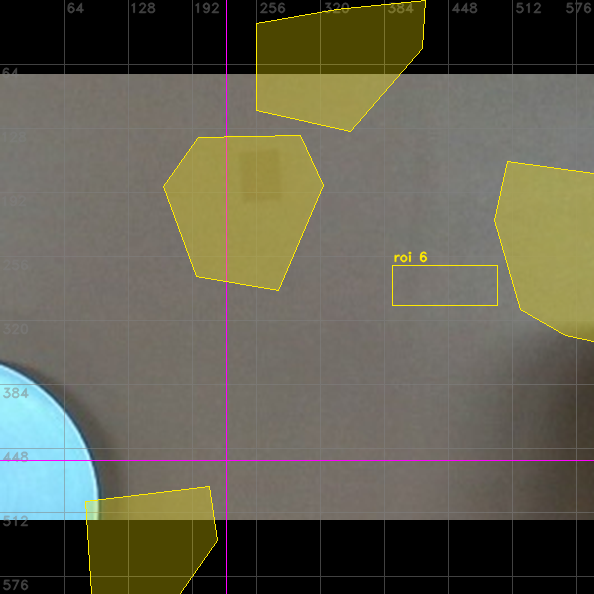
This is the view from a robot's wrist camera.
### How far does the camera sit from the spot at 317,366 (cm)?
54.4

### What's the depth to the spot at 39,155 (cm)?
54.0

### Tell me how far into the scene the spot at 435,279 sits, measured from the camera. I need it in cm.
54.7

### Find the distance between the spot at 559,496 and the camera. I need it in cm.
54.8

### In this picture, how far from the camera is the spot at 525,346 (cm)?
54.8

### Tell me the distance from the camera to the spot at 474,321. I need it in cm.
54.8

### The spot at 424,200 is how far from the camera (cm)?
54.8

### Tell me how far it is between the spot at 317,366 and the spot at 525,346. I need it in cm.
12.7

